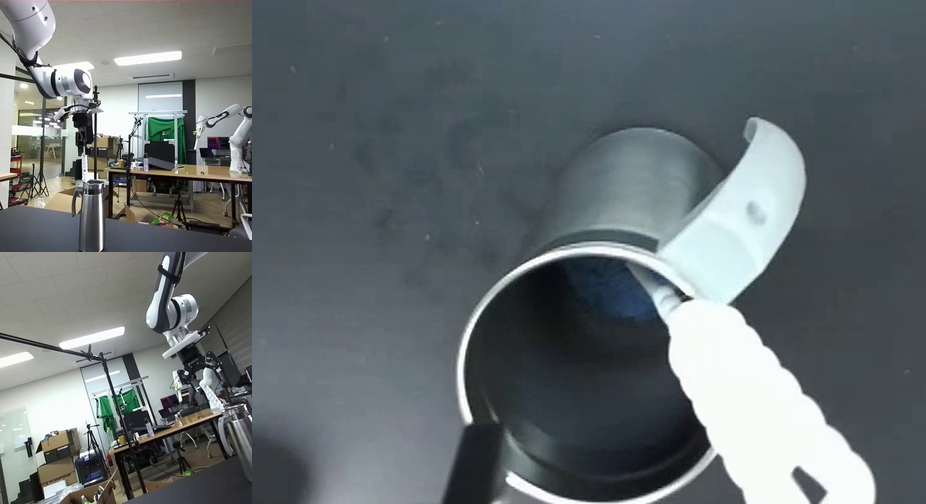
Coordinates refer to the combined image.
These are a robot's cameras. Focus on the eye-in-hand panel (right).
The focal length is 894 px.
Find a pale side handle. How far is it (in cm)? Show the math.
Location: (736, 228)
Edge pixels: (709, 194), (782, 246)
Span in the image = sqrt((782 - 709)^2 + (246 - 194)^2) = 90 px
Physical span ≈ 2.7 cm
Distance from the camera = focal length * physical span / span in the image = 894 * 2.7 / 90 = 26.8 cm
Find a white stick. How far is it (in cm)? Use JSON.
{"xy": [775, 434], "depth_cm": 17.1}
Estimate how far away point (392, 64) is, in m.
0.464
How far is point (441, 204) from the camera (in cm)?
48.8
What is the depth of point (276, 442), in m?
0.556
